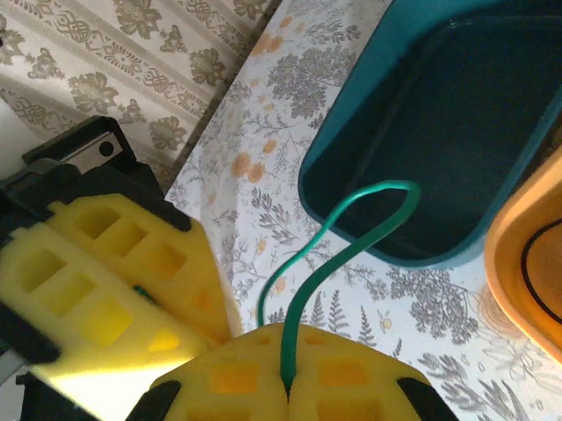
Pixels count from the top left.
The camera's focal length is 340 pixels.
less depth (pixel [188, 345] vs the teal bin located at [439, 132]) = pixel [188, 345]
less depth (pixel [430, 34] vs pixel [138, 220]) = pixel [138, 220]
less depth (pixel [170, 73] vs pixel [53, 169]) = pixel [53, 169]
pixel [170, 73] distance from the teal bin located at [439, 132] = 0.474 m
pixel [43, 334] distance from lens = 0.075 m
